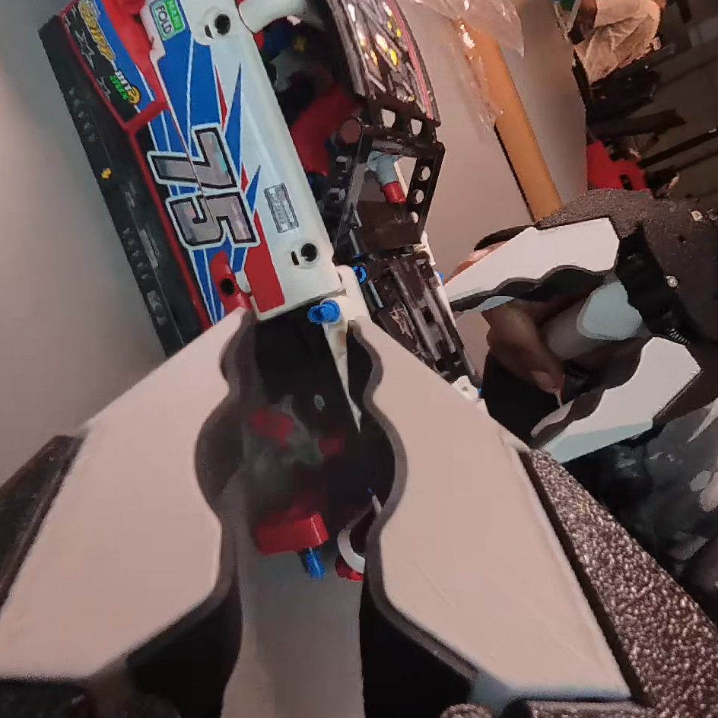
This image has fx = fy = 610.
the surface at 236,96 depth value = 15.2cm
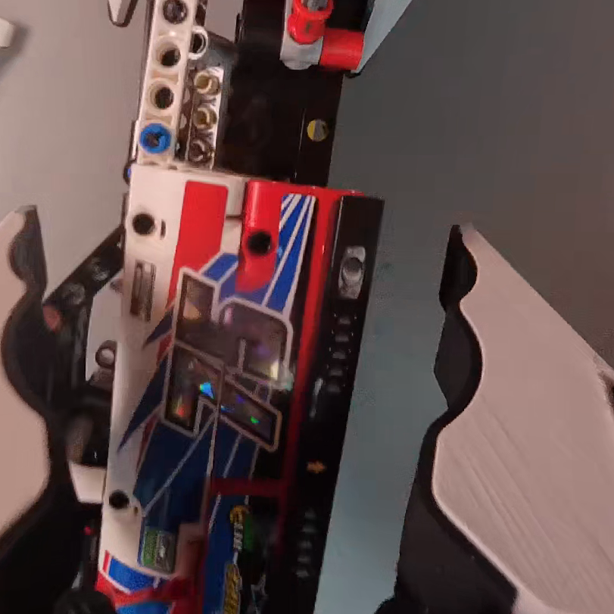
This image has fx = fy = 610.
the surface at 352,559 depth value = 27.5cm
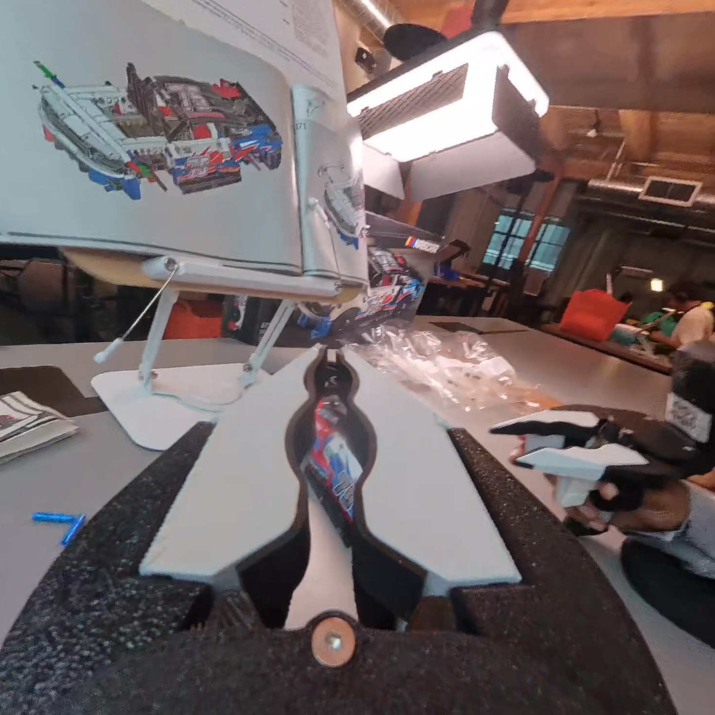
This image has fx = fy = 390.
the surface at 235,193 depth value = 35.9cm
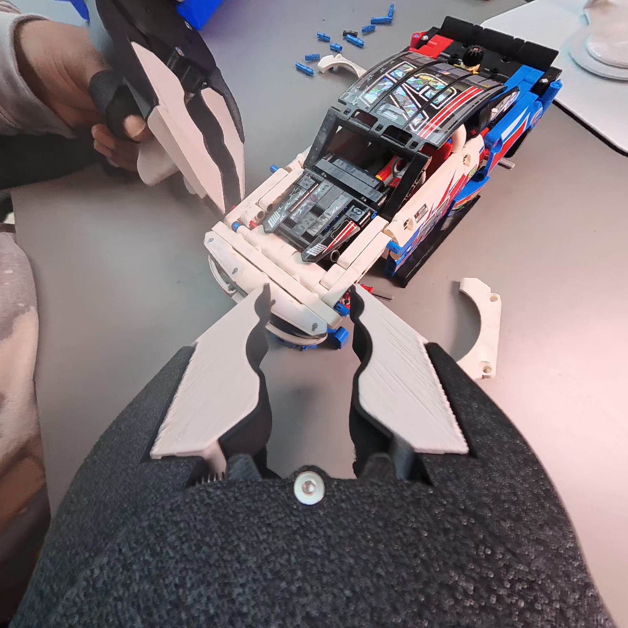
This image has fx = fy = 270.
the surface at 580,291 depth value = 18.2cm
